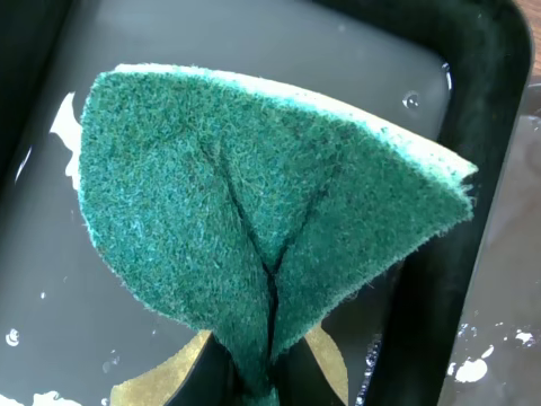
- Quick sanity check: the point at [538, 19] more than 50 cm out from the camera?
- nope
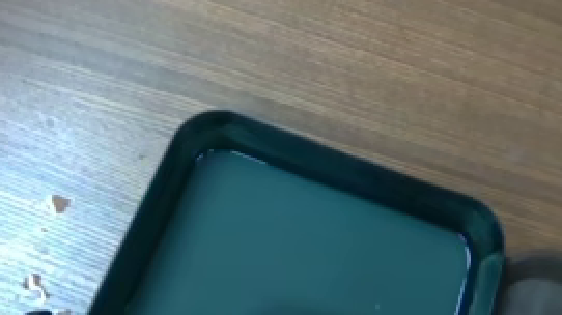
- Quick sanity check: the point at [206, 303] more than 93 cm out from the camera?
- nope
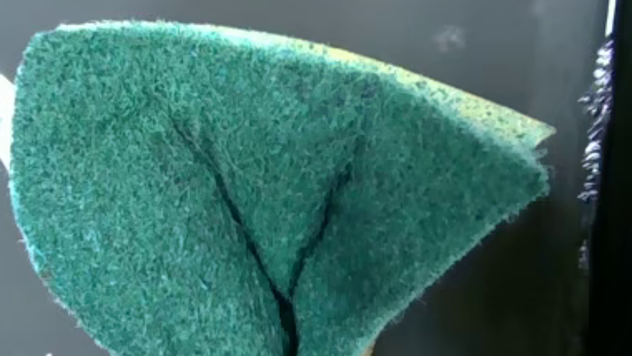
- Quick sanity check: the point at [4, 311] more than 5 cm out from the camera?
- yep
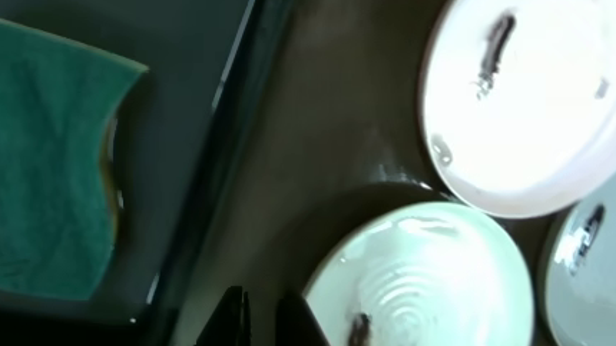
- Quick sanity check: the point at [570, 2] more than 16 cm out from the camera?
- yep
